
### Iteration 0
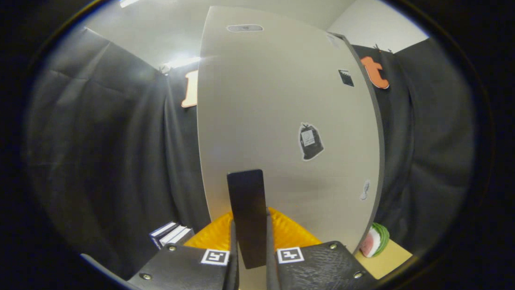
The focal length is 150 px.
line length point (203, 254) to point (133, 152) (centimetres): 75
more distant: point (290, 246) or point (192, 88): point (192, 88)
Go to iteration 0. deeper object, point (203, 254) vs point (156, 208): point (156, 208)

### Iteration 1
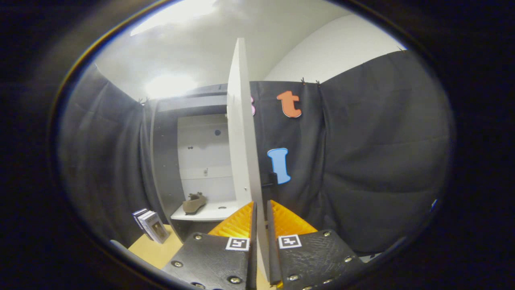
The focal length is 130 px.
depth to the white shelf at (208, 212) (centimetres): 52

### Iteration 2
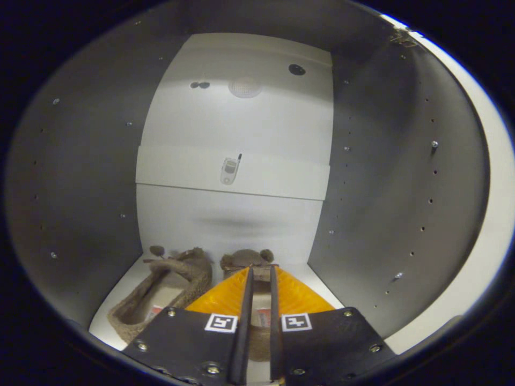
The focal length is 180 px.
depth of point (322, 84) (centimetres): 28
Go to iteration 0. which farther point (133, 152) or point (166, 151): point (166, 151)

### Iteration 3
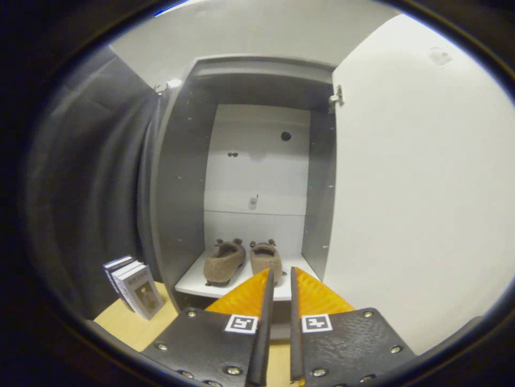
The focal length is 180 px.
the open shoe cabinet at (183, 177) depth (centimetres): 40
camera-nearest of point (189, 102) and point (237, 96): point (189, 102)
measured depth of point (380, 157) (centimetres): 18

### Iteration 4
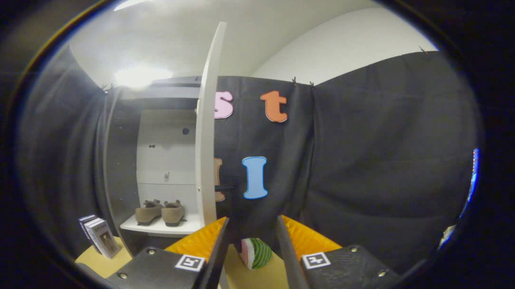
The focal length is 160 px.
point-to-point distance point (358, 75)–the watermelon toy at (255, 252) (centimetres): 130
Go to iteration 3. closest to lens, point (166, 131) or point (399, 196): point (399, 196)

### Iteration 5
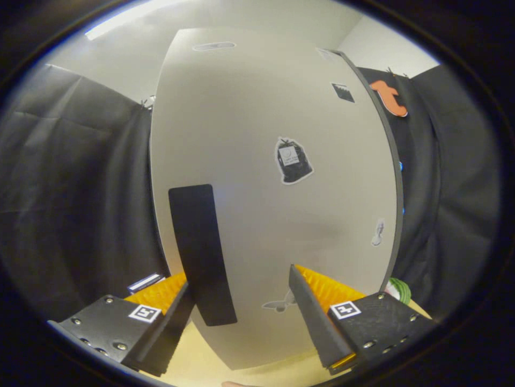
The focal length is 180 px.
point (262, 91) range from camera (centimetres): 14
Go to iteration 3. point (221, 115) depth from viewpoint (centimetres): 59
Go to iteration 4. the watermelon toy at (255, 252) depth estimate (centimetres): 51
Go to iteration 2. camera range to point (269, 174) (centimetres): 29
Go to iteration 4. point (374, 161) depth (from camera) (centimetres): 66
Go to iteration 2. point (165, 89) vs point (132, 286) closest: point (132, 286)
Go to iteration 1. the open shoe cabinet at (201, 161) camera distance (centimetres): 74
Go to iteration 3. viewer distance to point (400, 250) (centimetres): 13
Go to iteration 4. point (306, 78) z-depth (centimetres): 129
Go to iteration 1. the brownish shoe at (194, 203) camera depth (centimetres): 50
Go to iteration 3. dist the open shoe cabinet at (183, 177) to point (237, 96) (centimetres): 34
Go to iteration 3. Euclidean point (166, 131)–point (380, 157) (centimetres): 36
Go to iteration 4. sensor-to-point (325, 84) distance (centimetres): 105
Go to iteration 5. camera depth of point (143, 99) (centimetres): 77
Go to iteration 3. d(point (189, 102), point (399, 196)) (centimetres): 46
